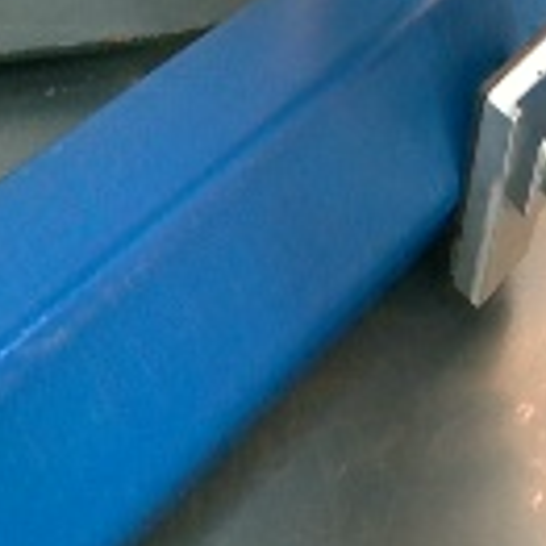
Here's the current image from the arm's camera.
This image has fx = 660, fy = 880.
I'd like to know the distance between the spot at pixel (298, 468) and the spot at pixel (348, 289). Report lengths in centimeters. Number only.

2.8

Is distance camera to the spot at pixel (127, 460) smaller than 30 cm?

yes

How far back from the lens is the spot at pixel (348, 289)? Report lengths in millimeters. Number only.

128

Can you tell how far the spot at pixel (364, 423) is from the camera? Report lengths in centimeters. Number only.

13.0

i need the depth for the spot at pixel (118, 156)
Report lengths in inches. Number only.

4.7

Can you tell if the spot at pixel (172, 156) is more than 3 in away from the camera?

yes

